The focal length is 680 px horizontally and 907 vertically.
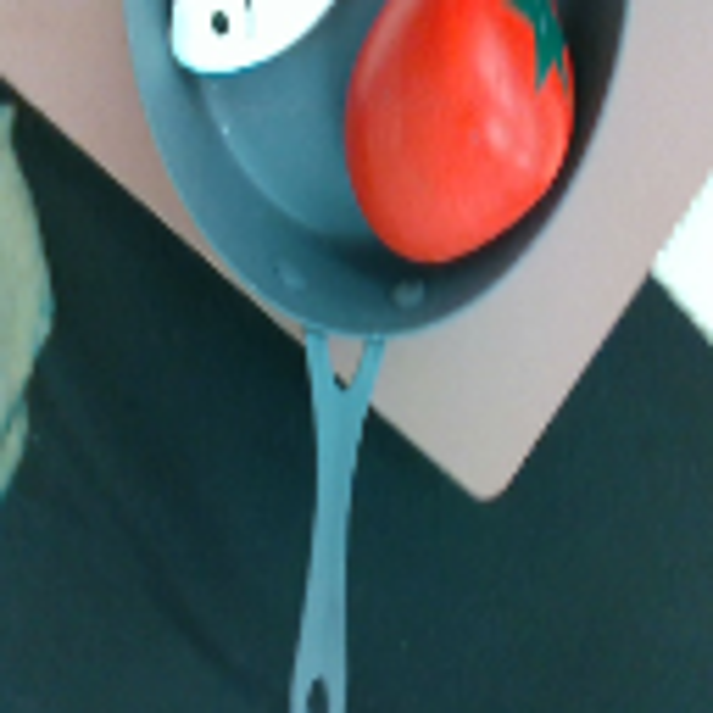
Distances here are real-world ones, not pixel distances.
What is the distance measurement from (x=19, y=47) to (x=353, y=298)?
118 millimetres

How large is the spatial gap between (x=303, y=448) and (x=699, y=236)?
0.527 ft

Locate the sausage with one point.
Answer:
(459, 125)

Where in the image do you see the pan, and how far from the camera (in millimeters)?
[264, 208], 219 millimeters

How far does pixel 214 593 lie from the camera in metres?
0.29

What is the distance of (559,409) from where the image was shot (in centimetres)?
27.1

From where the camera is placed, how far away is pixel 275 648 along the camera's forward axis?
11.74 inches

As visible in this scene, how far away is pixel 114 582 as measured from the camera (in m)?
0.28

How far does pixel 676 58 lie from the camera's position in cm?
21.6

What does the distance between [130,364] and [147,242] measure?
3.7 centimetres

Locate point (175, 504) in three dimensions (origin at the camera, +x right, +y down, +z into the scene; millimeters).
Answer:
(-72, 42, 272)

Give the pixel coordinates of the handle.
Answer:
(331, 531)

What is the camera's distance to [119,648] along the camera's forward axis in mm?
292

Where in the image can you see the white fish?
(236,30)

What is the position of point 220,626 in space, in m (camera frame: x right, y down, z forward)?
(-0.058, 0.085, 0.292)

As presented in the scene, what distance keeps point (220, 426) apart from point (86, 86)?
0.333 feet

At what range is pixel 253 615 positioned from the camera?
29.2 centimetres

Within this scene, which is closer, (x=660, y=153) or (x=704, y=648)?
(x=660, y=153)

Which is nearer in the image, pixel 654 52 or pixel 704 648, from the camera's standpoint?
pixel 654 52

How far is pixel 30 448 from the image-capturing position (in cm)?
26.0
